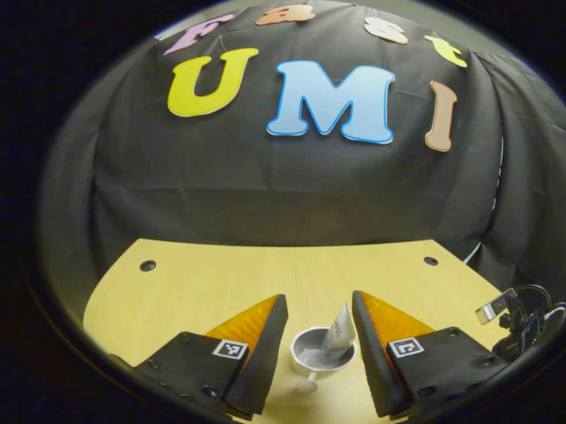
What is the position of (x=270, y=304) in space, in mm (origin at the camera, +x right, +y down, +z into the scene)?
(-12, 78, 125)

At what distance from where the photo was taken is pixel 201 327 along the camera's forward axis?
263mm

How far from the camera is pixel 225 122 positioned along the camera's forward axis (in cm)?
52.7

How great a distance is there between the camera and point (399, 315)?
85 mm

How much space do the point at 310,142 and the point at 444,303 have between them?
2.130ft

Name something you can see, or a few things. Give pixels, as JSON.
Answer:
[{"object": "cup", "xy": [320, 353]}]

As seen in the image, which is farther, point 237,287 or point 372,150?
point 372,150

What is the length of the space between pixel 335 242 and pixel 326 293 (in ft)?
0.931

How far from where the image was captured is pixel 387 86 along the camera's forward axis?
0.435 metres

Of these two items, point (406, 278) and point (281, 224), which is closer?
point (406, 278)

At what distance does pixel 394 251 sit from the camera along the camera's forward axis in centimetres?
53.6

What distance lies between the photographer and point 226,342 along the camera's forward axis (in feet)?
0.235

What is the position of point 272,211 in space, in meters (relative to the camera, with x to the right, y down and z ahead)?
(-0.036, -0.003, 0.604)

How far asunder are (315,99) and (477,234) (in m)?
1.066

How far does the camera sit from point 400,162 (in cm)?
52.7

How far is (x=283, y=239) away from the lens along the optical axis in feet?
2.077

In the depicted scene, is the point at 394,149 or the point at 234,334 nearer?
the point at 234,334

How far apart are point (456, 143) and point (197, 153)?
99.3 centimetres
